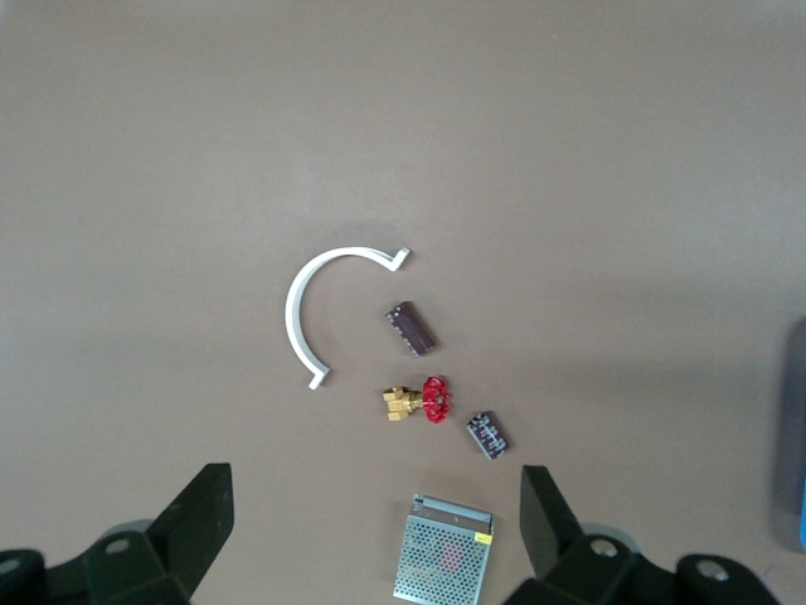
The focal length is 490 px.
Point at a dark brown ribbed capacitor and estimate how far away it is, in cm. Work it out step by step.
Location: (411, 327)
Edges: (396, 307), (426, 352)
Apparent size = √((426 − 396)² + (352 − 307)²) = 54 px
True size ≈ 6.1 cm
Depth = focal length × true size / apparent size = 490 × 6.1 / 54 = 55.4 cm
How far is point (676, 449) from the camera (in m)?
0.543
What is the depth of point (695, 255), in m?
0.516
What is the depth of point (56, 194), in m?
0.637
